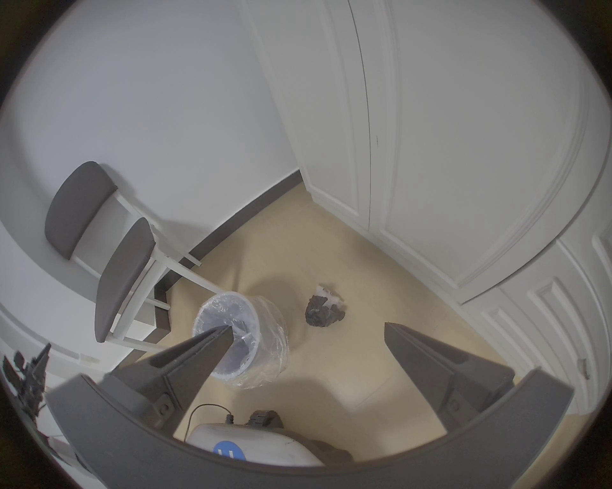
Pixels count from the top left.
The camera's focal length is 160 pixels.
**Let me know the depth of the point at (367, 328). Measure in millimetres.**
~496 mm

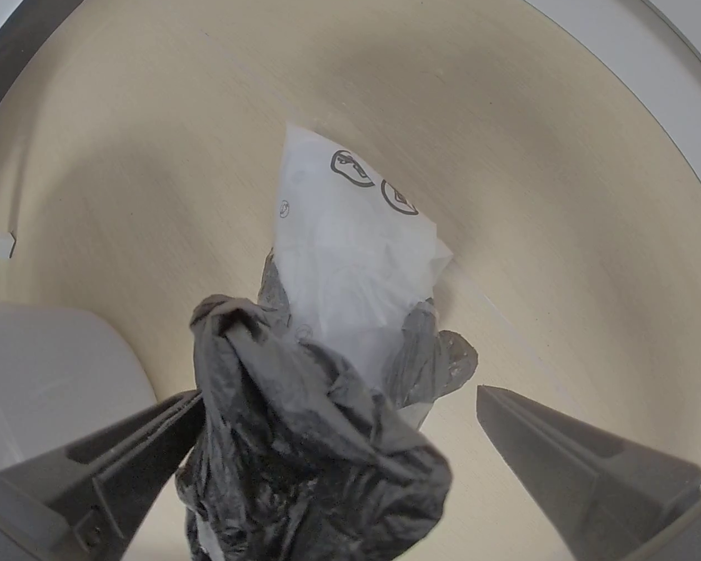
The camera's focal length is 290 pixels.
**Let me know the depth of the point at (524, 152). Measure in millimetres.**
~181 mm

